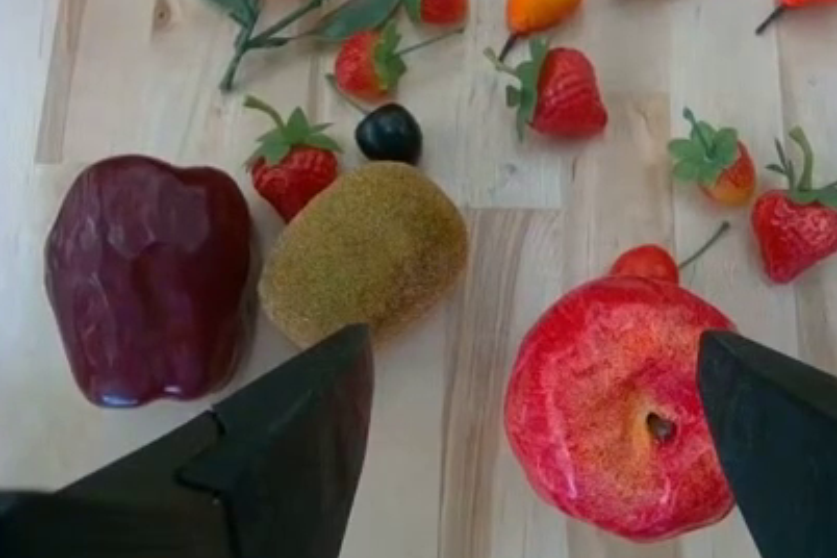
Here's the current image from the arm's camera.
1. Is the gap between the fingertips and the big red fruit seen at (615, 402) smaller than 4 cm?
No
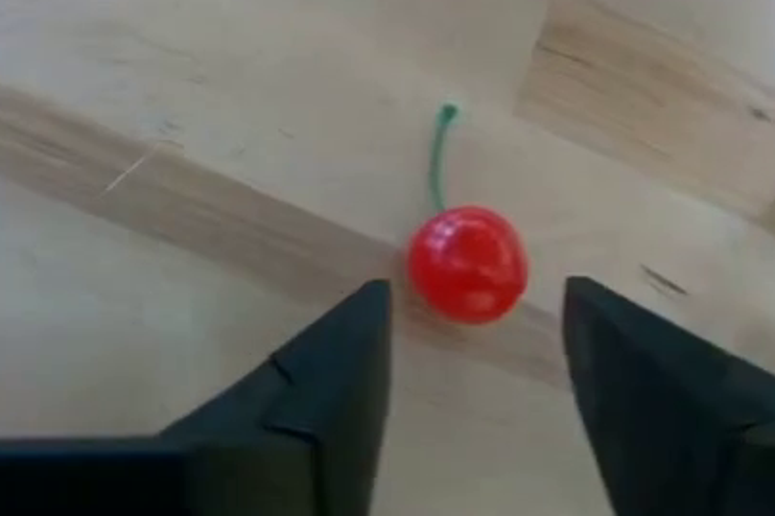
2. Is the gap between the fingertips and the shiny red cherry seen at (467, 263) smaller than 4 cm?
Yes
